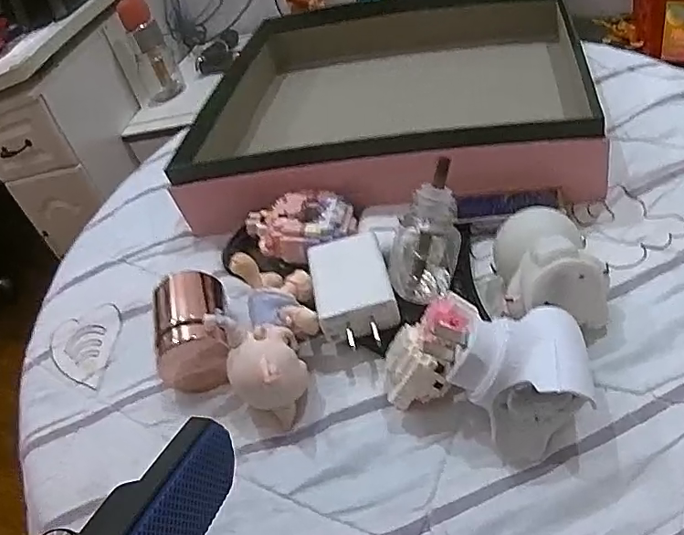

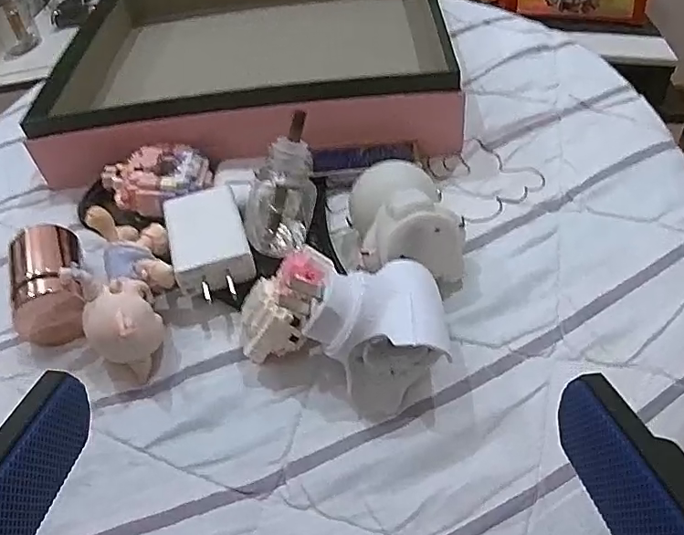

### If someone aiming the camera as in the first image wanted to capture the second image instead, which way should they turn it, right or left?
right

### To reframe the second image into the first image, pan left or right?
left

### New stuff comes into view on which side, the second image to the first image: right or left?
left

